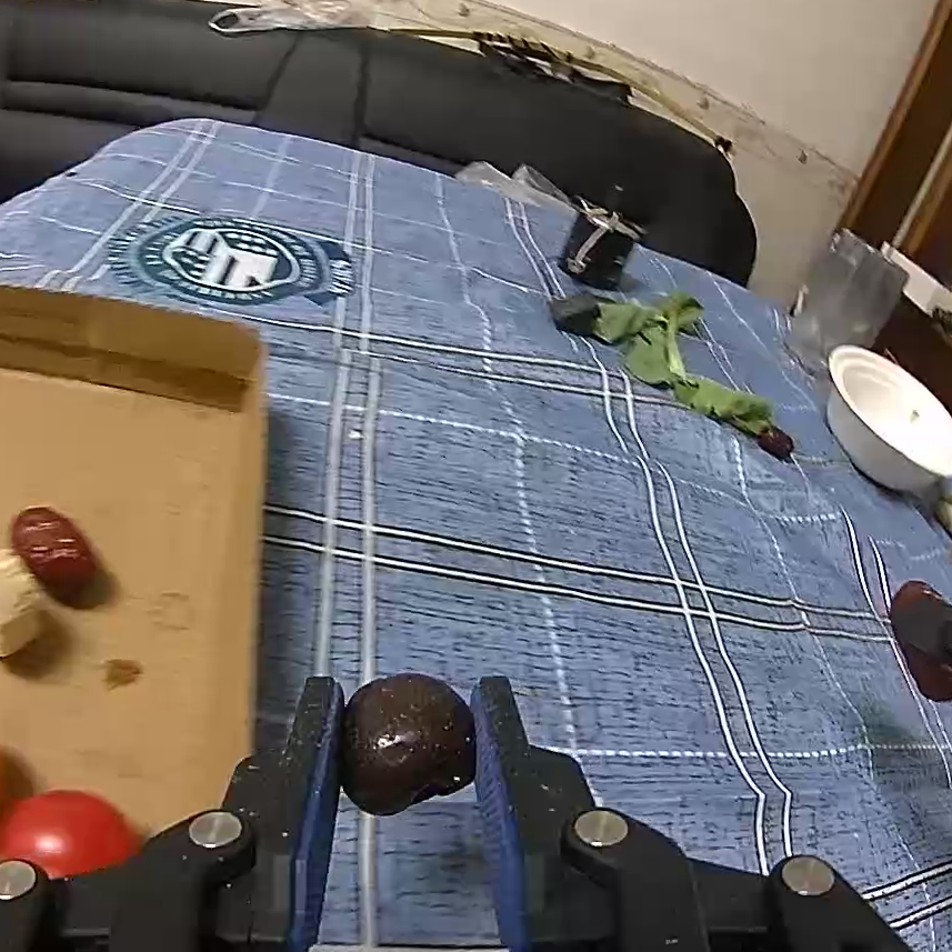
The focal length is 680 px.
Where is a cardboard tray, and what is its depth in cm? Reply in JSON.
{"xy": [31, 374], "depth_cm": 25.0}
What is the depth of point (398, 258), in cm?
45.6
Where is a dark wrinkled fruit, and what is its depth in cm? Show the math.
Location: (408, 725)
Edges: (407, 674), (407, 807)
Size in the image = 807 − 674 = 133 px
Real size ≈ 2.3 cm
Depth = focal length × real size ÷ size in the image = 680 × 2.3 ÷ 133 = 11.8 cm
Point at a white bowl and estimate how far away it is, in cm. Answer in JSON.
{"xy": [901, 456], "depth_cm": 40.3}
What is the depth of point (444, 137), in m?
1.16
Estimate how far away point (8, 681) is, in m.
0.16
